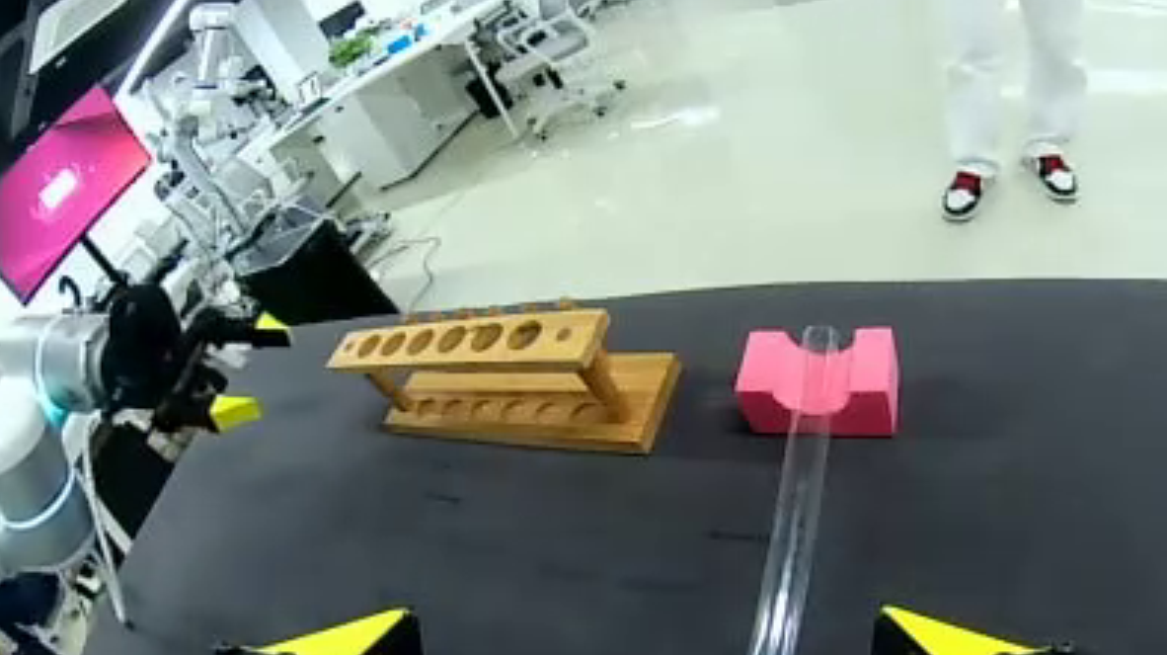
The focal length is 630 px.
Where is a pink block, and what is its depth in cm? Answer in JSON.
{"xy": [863, 374], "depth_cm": 29.5}
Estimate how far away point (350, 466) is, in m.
0.475
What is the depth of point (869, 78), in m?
2.224
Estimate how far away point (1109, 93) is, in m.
1.628
